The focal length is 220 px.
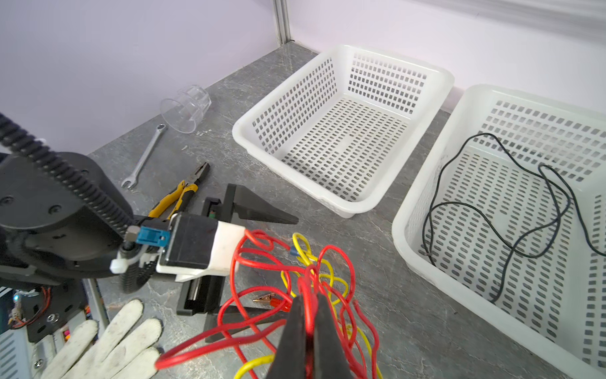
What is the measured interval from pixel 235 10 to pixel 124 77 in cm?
34.6

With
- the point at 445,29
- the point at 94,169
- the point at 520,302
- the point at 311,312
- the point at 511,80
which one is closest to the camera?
the point at 311,312

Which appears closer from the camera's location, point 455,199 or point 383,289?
point 383,289

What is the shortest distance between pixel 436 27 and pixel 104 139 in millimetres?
822

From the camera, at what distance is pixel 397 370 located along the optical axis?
273mm

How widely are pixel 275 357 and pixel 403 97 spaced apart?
0.512 metres

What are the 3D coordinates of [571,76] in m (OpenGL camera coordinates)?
(0.442, 0.174, -0.353)

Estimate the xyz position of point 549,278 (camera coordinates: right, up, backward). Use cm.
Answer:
(33.2, -11.2, -29.8)

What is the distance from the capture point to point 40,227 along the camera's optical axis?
14.1 centimetres

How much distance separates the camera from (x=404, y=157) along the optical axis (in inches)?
11.95

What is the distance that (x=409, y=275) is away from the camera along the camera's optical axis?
12.82 inches

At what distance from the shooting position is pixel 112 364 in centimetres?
30.1

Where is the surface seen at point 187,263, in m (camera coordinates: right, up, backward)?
(-0.074, -0.044, -0.147)

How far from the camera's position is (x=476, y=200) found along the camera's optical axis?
36.7cm

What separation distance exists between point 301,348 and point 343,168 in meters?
0.380

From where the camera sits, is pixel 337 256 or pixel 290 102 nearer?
pixel 337 256

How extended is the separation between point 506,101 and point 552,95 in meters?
0.109

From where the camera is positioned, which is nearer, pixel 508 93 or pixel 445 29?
pixel 508 93

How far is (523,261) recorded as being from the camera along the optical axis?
312mm

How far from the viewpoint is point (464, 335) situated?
28.3 centimetres

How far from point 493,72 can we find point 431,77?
12.7cm

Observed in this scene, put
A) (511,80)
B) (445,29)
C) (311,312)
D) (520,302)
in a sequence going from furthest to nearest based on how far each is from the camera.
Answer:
1. (445,29)
2. (511,80)
3. (520,302)
4. (311,312)

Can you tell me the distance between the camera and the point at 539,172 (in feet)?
1.242
